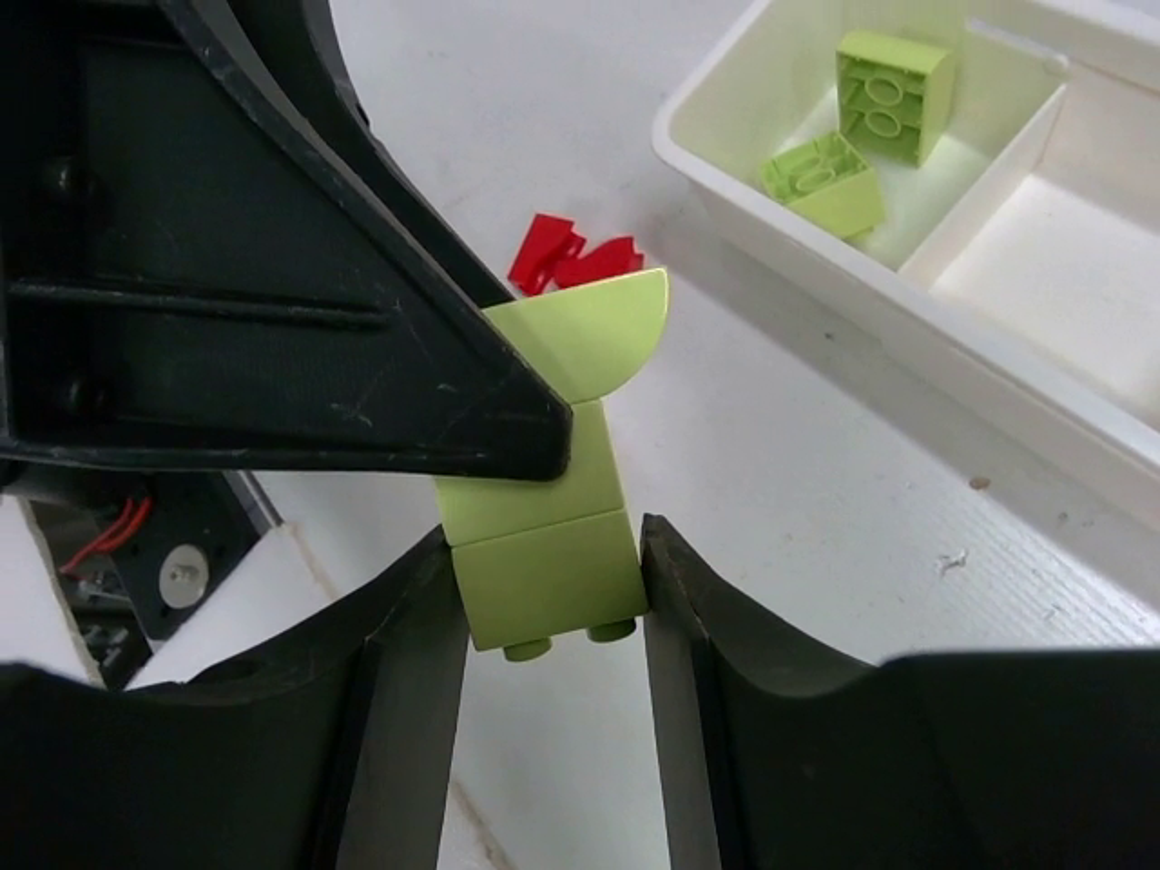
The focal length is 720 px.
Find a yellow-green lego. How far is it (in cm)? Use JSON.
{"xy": [896, 82], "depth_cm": 22.4}
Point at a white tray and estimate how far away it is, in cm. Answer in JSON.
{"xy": [1005, 280], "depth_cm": 23.5}
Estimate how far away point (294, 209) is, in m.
0.11
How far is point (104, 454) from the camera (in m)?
0.10
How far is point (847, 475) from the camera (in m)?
0.24
